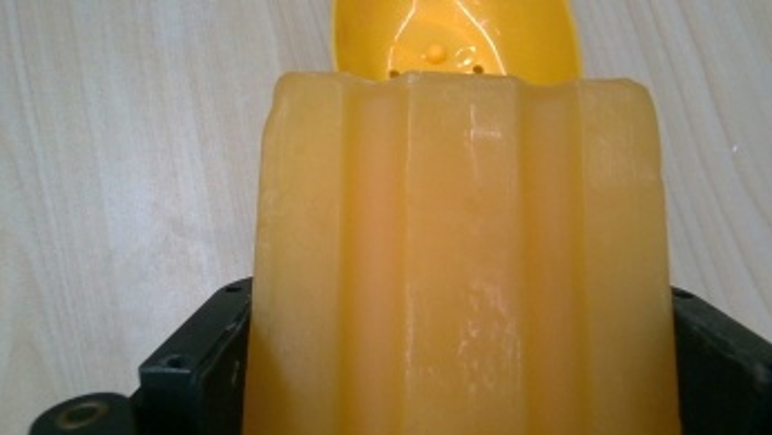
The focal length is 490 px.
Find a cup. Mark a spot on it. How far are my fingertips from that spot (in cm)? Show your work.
Where the fingertips would meet: pixel (439, 295), depth: about 11.2 cm
Cup: pixel (465, 311), depth: about 7.3 cm
Ahead = object depth - fingertip depth = 7.3 - 11.2 = -3.9 cm
Right of the fingertips: about 0.1 cm
Down from the fingertips: about 0.0 cm
Straight-line distance = sqrt(ahead^2 + right^2 + down^2) = sqrt((-3.9)^2 + 0.1^2 + 0.0^2) = 3.9 cm
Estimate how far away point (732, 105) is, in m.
0.214
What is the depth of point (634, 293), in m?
0.075
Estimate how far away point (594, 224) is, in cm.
7.6
